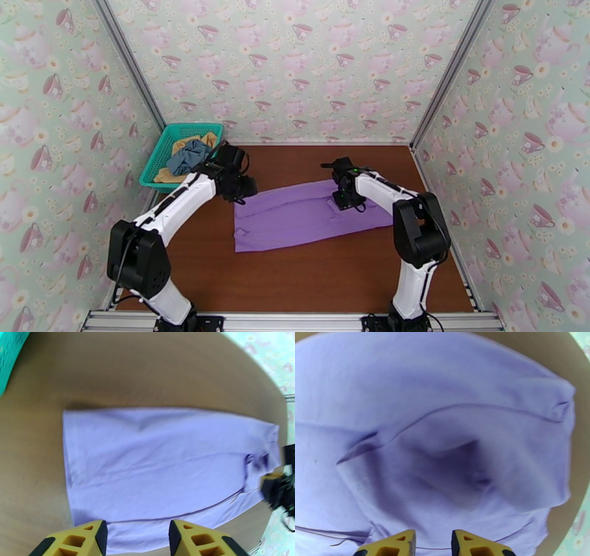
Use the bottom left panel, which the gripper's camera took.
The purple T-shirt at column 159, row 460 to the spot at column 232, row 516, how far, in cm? Just about 26.8 cm.
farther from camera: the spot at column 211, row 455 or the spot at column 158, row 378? That would be the spot at column 211, row 455.
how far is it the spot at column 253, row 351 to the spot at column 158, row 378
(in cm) The distance is about 38.5 cm.
